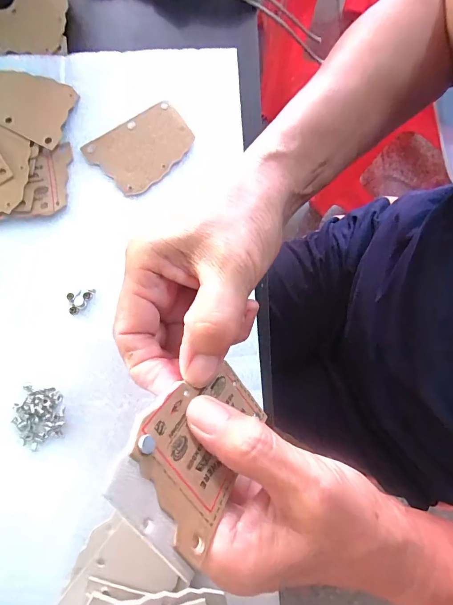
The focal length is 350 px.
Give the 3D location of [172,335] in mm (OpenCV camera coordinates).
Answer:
(-30, 19, 198)

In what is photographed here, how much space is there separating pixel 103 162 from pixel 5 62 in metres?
0.12

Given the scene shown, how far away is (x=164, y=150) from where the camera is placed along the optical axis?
27.0 cm

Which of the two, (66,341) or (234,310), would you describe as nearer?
(234,310)

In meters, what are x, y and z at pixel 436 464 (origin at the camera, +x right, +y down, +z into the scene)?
(0.183, 0.141, 0.308)

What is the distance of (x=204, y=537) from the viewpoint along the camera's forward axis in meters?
0.14

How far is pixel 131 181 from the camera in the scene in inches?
10.52

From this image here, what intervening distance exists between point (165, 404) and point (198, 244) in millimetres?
73

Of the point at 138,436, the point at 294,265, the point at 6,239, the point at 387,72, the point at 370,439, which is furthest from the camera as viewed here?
the point at 294,265

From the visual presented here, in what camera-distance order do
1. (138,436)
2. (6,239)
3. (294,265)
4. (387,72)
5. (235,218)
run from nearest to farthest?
1. (138,436)
2. (235,218)
3. (387,72)
4. (6,239)
5. (294,265)

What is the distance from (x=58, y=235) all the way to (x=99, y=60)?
5.94 inches

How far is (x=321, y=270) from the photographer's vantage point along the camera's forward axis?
0.41m

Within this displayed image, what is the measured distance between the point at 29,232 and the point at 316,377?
0.31m

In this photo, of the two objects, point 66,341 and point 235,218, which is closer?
point 235,218

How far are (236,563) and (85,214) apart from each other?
0.23 meters

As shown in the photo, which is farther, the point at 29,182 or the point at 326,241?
the point at 326,241

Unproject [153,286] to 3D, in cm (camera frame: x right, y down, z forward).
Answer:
(-3.5, -0.8, 17.0)

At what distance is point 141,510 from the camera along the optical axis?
5.02 inches

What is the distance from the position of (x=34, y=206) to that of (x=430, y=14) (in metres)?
0.30

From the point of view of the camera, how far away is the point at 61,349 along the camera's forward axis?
24.8 centimetres

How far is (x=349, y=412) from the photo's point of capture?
381mm

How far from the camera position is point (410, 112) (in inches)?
10.47

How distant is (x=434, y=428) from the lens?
0.29m
